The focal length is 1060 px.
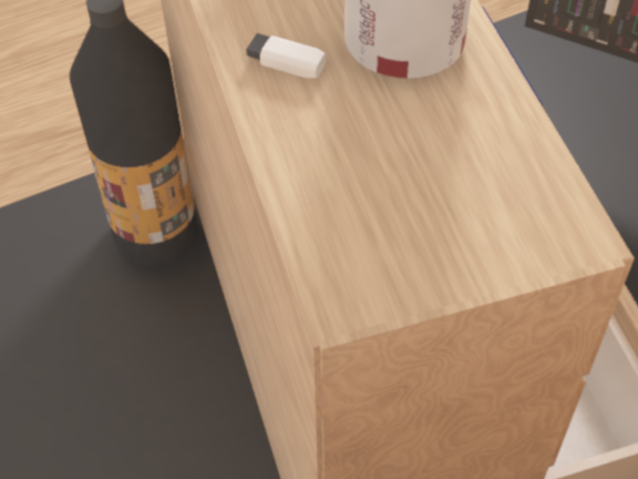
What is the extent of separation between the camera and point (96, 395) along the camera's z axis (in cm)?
99.2

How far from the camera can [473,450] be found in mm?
697

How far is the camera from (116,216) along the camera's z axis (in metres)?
1.025

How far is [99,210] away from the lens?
1124 millimetres

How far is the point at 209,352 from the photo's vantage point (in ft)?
3.341

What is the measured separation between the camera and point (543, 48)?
126.6 cm

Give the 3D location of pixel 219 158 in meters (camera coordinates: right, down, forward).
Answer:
(-0.071, -0.059, 0.760)

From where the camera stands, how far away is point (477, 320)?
1.838ft

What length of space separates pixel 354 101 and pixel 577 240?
6.27 inches

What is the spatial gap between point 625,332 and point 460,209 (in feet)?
1.203

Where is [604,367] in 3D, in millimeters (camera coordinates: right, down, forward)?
(253, 113, 933)

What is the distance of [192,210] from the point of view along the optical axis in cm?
106.2

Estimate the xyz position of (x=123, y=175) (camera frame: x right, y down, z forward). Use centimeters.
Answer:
(-17.8, -5.8, 96.5)

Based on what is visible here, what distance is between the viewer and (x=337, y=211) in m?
0.587
